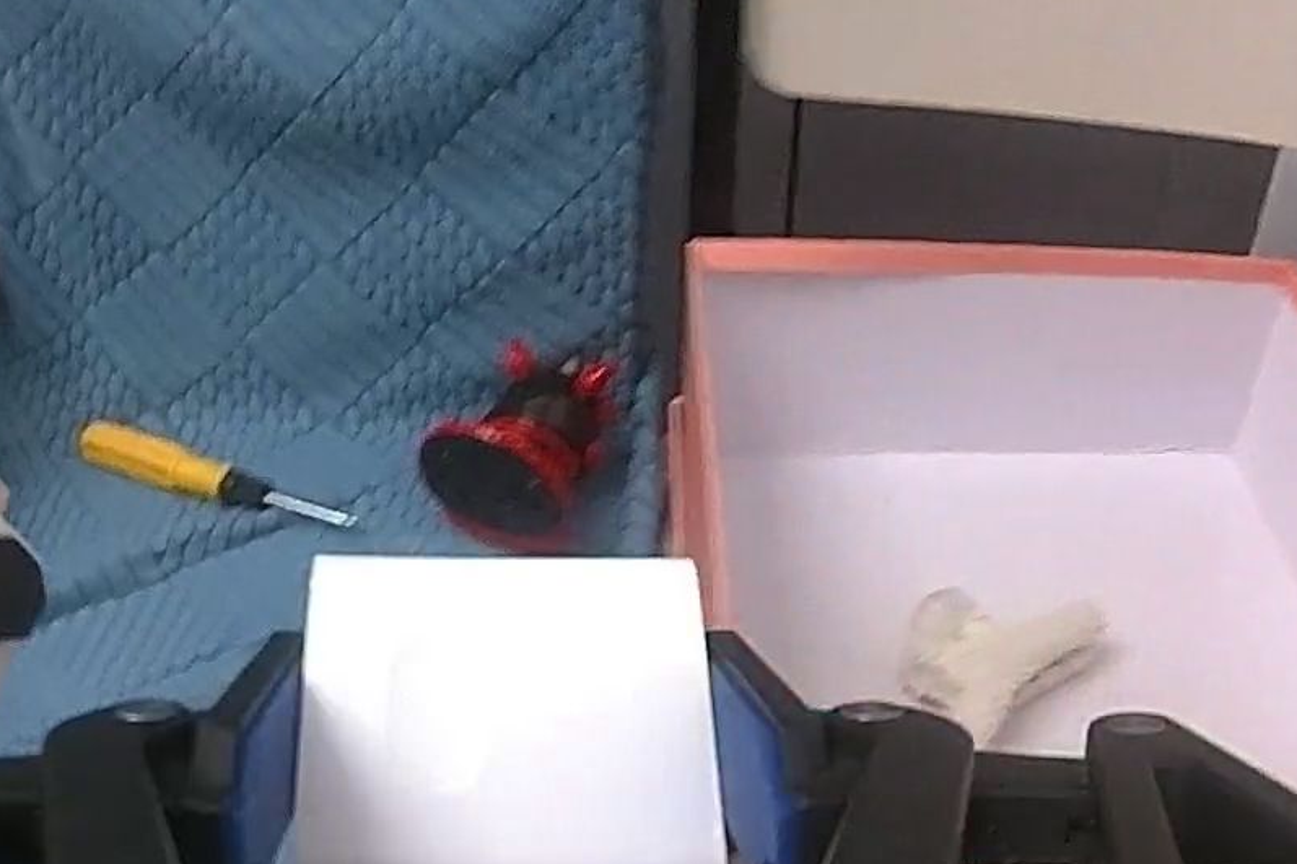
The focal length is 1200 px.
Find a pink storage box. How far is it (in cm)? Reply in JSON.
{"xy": [1161, 438], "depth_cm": 52.6}
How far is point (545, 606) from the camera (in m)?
0.126
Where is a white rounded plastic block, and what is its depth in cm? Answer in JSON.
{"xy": [510, 775], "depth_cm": 11.6}
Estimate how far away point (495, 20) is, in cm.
46.5
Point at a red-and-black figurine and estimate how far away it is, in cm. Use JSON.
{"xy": [510, 467], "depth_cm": 49.7}
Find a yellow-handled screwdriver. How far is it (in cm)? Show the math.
Position in the image: (131, 453)
Endpoints: (78, 435), (351, 527)
Size in pixels = sqrt((351 - 78)**2 + (527 - 435)**2) = 288 px
Real size ~ 14.3 cm
Depth = focal length * real size / size in pixels = 1200 * 14.3 / 288 = 59.6 cm
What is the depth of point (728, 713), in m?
0.116
